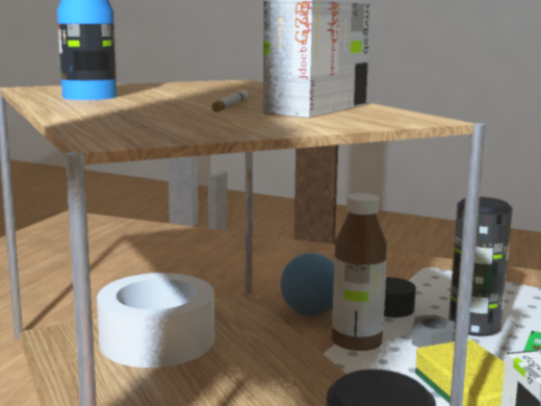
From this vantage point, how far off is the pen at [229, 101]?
50.4cm
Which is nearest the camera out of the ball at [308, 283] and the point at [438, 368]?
the point at [438, 368]
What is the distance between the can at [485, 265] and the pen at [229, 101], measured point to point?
33.2cm
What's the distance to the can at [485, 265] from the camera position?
69.0cm
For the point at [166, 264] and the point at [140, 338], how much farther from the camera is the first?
28.2cm
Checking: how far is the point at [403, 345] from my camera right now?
69.3cm
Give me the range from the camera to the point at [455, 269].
71.3cm
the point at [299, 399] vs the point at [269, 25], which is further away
the point at [299, 399]
